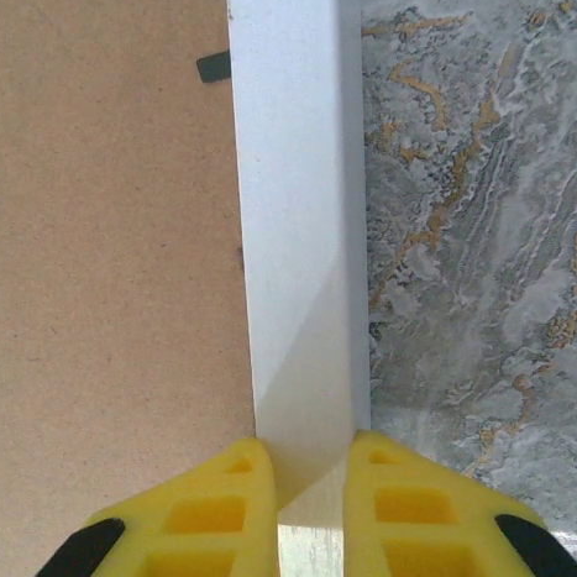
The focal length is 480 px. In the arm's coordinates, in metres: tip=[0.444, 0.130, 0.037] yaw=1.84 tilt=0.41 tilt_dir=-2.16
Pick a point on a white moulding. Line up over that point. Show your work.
White moulding: at (294, 32)
Where the gripper would land: (308, 463)
Error right in the image: about 0.000 m
Error up in the image: about 0.078 m
Image right, in the arm's axes = (cos(yaw), sin(yaw)) = (cos(1.84), sin(1.84)) = (-0.266, 0.964)
Image up, in the arm's axes = (-sin(yaw), cos(yaw)) = (-0.964, -0.266)
Move = error right * image right + error up * image up = 0.000 * (-0.266, 0.964) + 0.078 * (-0.964, -0.266) = (-0.075, -0.021) m
Goal = tip + move = (0.444, 0.130) + (-0.075, -0.021) = (0.369, 0.109) m
Distance to move = sqrt((-0.075)^2 + (-0.021)^2) = 0.078 m
Already lined up (within 0.02 m)? 0.078 >= 0.02, so no
